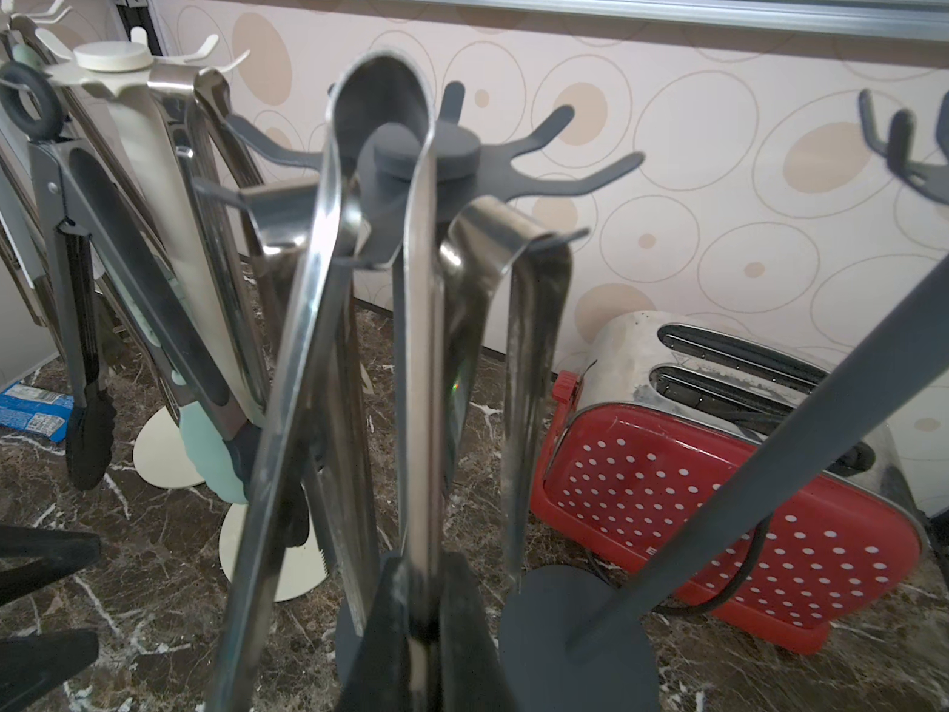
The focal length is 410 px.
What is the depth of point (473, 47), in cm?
44.9
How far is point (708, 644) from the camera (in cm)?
37.9
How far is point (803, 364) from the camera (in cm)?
35.7
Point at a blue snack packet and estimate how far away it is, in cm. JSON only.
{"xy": [33, 410], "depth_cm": 52.5}
